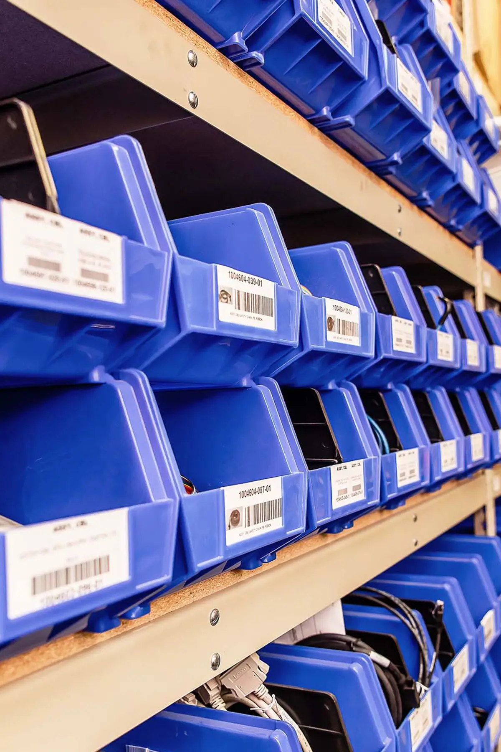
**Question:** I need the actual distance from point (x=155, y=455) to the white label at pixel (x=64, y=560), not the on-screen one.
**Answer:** 11.4 centimetres

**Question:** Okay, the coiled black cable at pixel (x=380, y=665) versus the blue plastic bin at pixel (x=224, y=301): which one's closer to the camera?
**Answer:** The blue plastic bin

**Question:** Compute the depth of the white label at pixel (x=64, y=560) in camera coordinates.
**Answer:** 64.2 centimetres

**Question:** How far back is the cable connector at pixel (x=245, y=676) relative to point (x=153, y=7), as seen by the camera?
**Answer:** 15.9 centimetres

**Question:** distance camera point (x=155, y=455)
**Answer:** 73.1 centimetres

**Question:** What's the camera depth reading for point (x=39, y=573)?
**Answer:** 63.0 centimetres

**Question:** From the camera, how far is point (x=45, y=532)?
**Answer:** 63.1 centimetres

